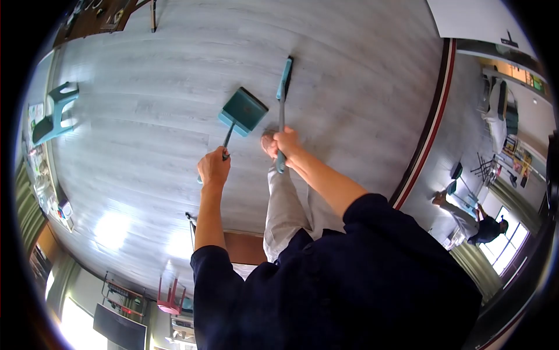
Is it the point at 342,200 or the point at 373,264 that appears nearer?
the point at 373,264

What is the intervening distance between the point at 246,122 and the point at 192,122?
1.201 ft

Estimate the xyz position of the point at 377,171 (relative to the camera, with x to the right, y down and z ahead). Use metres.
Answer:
(0.785, -0.019, 1.447)

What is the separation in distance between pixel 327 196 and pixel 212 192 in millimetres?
263

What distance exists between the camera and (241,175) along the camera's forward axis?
1.241 m

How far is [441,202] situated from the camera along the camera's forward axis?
1842 millimetres

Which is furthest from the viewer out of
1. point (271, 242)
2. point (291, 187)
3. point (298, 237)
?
point (291, 187)

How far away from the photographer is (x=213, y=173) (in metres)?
0.412

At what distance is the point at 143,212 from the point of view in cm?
118.5

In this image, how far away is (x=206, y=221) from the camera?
35.6 cm

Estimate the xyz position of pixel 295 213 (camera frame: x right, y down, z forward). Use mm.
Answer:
(26, 145, 652)

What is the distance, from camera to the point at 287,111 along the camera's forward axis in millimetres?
1099

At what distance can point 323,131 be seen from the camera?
120.2 centimetres

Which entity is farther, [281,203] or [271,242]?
[281,203]

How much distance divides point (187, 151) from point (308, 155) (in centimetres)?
100.1

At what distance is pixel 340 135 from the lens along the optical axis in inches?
48.85

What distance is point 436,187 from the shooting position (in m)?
1.740

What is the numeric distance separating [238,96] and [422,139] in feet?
5.593

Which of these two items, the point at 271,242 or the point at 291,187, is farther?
the point at 291,187

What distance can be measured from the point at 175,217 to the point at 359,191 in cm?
148.8

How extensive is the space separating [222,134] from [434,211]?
2.878 metres

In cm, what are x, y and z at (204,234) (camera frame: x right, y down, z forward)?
(-17.9, 13.0, 33.6)

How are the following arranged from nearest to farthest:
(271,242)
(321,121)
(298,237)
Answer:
(298,237) → (271,242) → (321,121)
